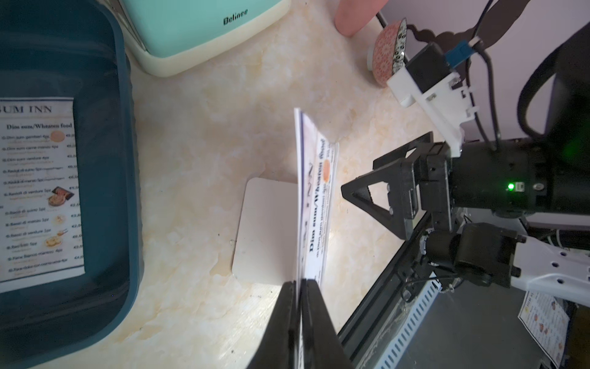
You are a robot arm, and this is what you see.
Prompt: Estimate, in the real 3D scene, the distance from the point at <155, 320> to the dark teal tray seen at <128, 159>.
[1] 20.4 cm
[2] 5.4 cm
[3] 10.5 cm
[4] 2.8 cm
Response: 1

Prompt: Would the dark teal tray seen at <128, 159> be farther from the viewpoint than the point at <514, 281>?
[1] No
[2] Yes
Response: 1

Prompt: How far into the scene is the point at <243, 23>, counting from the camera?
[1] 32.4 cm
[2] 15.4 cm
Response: 1

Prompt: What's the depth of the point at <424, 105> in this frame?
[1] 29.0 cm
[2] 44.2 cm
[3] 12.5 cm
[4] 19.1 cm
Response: 4

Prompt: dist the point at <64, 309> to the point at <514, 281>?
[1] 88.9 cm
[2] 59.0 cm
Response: 2

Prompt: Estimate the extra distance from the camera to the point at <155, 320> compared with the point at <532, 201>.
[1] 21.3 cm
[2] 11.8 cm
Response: 2

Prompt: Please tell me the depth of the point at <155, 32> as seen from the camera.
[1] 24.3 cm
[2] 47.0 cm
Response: 1

